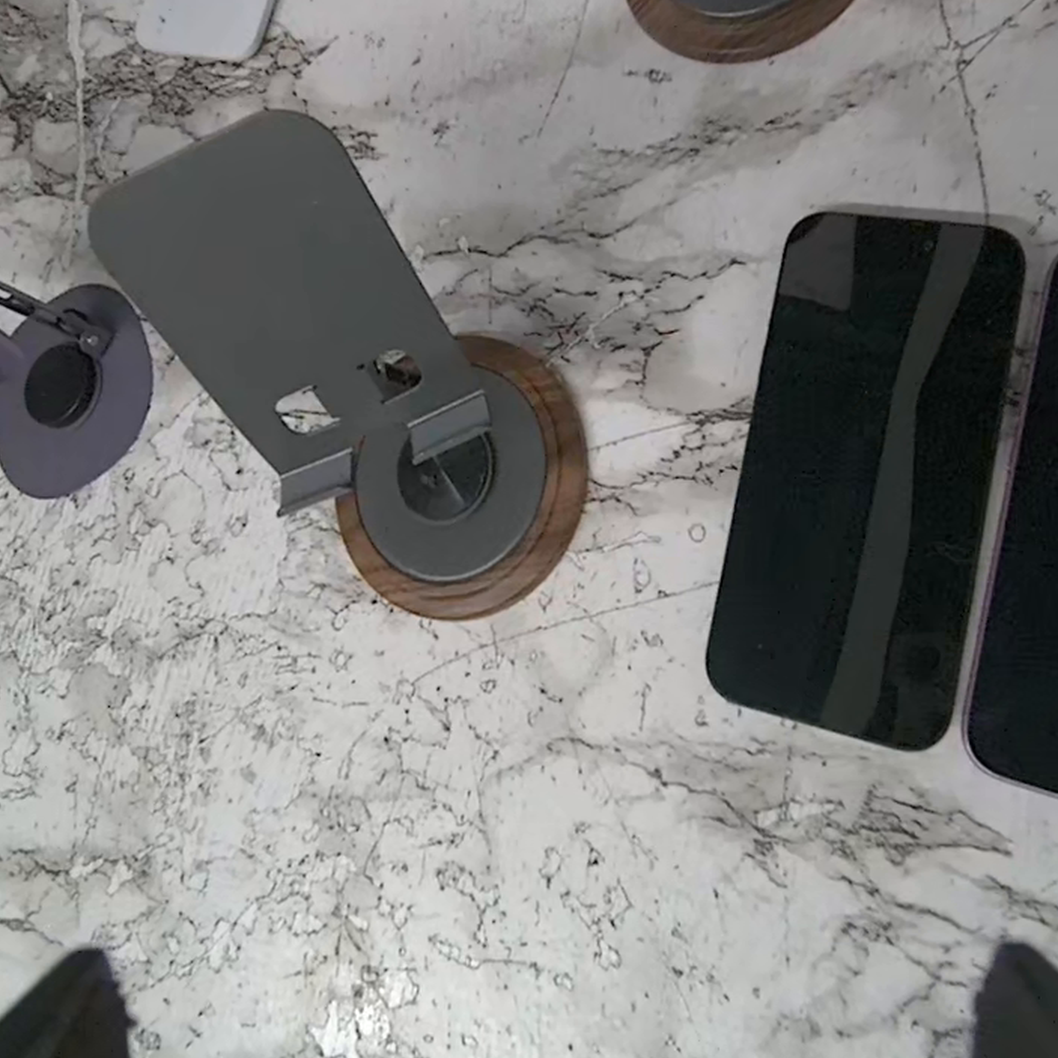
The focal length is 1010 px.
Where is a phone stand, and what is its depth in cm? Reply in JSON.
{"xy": [419, 425], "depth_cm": 29.9}
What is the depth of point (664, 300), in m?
0.35
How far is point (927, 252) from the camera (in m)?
0.32
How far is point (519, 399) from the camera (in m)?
0.35
